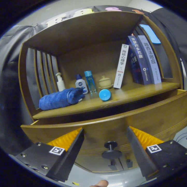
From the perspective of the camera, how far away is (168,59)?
18.1 centimetres

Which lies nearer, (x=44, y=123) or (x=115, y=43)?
(x=44, y=123)

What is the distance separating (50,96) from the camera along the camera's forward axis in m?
0.30

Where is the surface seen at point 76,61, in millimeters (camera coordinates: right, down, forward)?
(-118, -248, 540)

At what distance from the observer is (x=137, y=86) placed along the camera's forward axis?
329mm

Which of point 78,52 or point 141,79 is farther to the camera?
point 78,52

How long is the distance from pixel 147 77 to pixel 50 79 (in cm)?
48.9

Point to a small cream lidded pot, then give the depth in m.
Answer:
[105, 82], 0.444 m

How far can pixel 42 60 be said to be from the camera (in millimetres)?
376

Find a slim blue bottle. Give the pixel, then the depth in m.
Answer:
(90,81), 0.476 m

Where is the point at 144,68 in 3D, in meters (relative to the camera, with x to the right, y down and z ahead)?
(0.202, -0.123, 0.288)

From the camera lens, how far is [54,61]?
519 millimetres

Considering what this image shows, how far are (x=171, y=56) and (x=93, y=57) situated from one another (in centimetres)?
46.0

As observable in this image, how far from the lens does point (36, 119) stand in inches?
9.94

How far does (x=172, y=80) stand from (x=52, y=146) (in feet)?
1.20

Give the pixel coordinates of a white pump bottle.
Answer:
(60, 82)

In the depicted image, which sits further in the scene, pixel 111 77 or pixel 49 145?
pixel 111 77

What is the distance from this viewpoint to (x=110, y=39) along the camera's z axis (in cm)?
45.0

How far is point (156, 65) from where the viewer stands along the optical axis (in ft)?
0.81

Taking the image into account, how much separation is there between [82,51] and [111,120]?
0.56 meters
